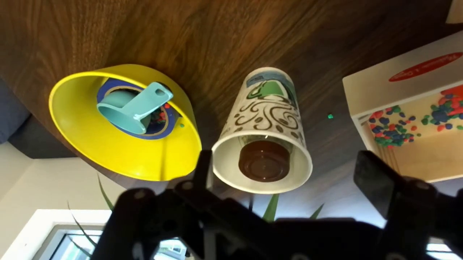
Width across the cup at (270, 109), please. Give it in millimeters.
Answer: 78
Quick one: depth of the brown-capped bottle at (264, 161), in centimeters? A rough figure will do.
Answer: 22
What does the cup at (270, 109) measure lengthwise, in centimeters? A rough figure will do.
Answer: 12
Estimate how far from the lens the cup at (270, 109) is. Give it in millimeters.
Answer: 226
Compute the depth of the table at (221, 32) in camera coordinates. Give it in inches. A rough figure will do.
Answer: 11
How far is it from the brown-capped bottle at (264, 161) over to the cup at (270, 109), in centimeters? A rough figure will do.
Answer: 4
